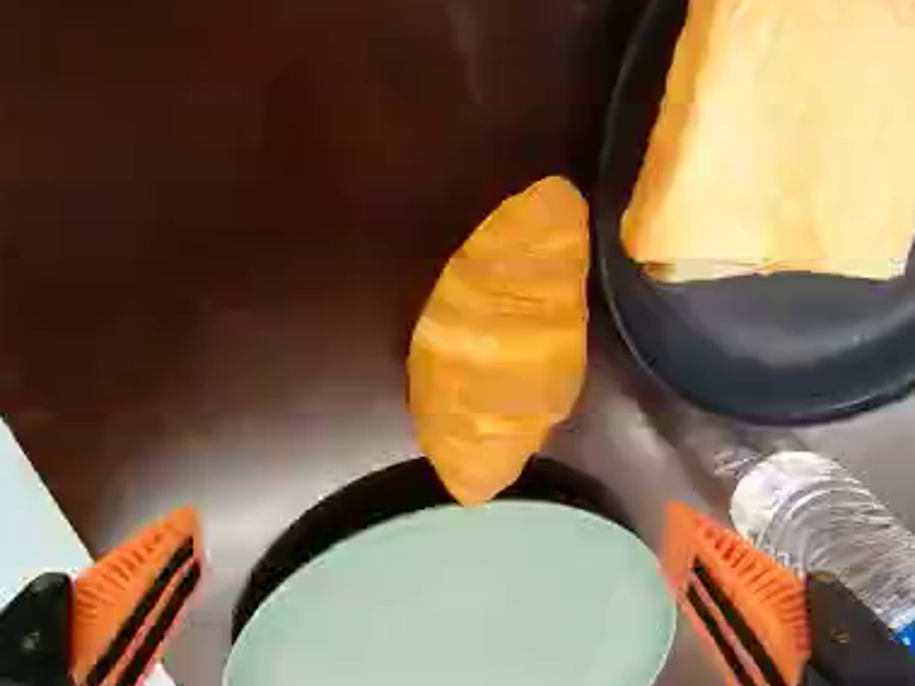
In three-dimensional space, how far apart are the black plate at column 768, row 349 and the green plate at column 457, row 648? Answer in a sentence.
I'd say 23.3cm.

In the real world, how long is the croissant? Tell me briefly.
12.1cm.

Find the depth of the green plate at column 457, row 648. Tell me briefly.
Around 33.4cm.

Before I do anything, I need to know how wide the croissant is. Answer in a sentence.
I'd say 6.4cm.

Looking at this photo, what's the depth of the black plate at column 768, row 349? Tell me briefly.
Estimated at 27.1cm.

